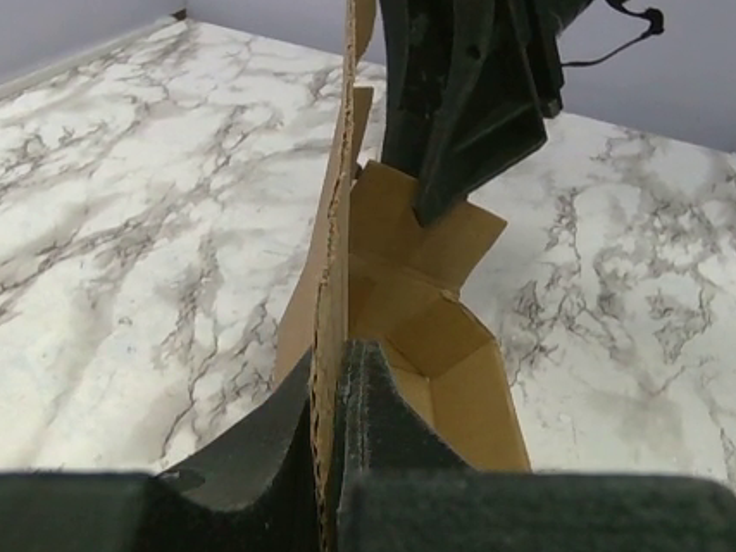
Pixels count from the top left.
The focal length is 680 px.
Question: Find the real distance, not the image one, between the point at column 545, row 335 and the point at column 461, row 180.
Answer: 14.1cm.

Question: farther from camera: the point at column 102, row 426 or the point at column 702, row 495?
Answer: The point at column 102, row 426.

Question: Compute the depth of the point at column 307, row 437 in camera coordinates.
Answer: 9.2cm.

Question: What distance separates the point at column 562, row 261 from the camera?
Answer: 48.0cm.

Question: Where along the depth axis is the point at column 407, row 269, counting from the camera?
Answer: 34.3cm.

